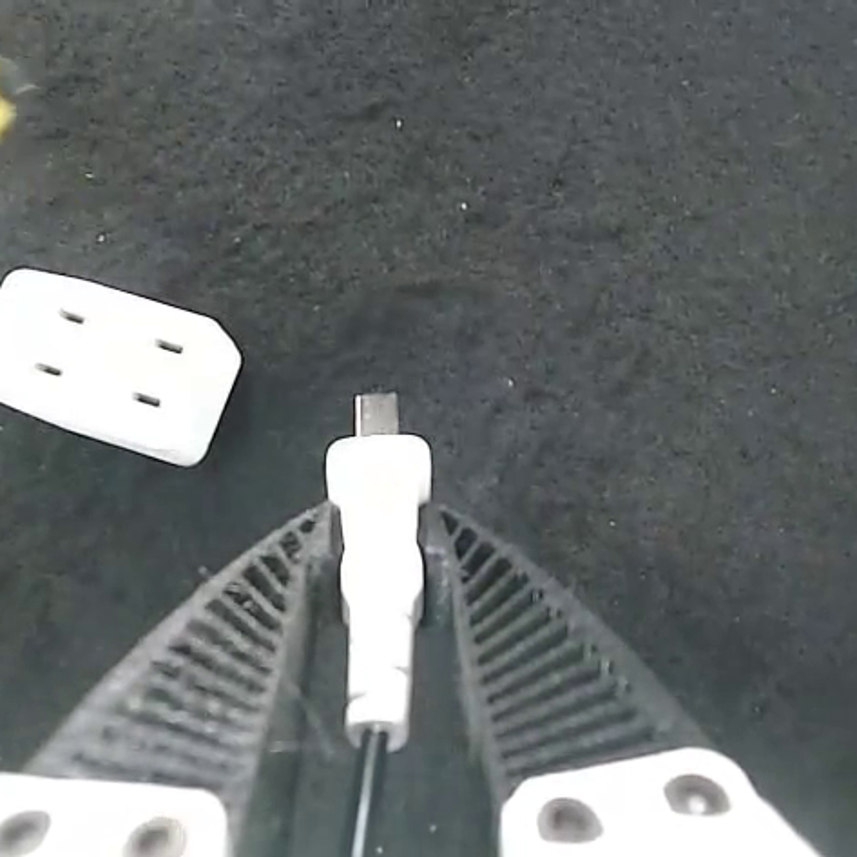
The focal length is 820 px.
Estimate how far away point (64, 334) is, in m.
0.172
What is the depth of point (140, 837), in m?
0.072
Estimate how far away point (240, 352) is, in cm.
19.1
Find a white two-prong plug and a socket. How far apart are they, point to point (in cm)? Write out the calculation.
White two-prong plug: pixel (377, 546), depth: about 12.2 cm
Socket: pixel (98, 365), depth: about 17.0 cm
Offset across the image: about 6.8 cm
Depth offset = 17.0 - 12.2 = 4.8 cm
Distance = sqrt(offset across the image^2 + depth offset^2) = sqrt(6.8^2 + 4.8^2) = 8.3 cm
